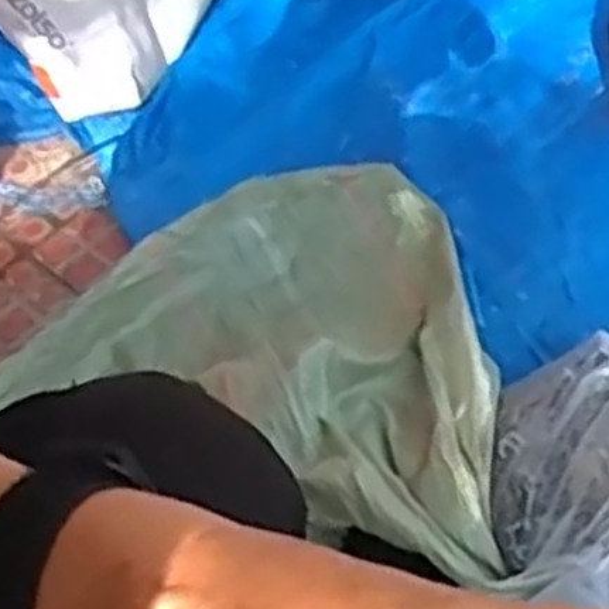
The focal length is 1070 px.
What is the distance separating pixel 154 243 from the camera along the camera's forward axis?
959 mm

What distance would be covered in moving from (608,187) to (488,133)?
0.14 metres

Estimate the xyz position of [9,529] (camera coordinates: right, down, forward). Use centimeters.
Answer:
(-6.2, 4.7, 24.5)

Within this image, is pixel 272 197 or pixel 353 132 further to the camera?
pixel 353 132

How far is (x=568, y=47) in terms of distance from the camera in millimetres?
1119

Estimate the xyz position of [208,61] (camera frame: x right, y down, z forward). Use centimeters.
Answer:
(-10.4, -26.2, 115.2)

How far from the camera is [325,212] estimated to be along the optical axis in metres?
0.97

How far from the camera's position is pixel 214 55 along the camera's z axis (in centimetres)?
115.6

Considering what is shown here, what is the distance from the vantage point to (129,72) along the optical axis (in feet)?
3.60

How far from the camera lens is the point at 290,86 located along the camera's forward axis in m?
1.14

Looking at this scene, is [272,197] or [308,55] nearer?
[272,197]

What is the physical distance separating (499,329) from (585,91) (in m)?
0.31

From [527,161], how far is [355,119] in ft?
0.60

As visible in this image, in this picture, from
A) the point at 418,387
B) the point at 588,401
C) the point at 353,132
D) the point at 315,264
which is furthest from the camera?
the point at 353,132

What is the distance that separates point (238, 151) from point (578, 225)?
1.146 ft

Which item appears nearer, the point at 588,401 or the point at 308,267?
the point at 588,401

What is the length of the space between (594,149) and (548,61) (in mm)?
125

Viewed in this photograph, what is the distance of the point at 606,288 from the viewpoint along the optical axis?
950mm

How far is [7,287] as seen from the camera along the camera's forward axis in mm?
1054

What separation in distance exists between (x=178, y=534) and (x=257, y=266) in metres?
0.79

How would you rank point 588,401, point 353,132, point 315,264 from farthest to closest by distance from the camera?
point 353,132, point 315,264, point 588,401

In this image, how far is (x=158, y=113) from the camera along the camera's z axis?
1136mm

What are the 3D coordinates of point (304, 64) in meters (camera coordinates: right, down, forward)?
(-0.001, -0.261, 1.154)
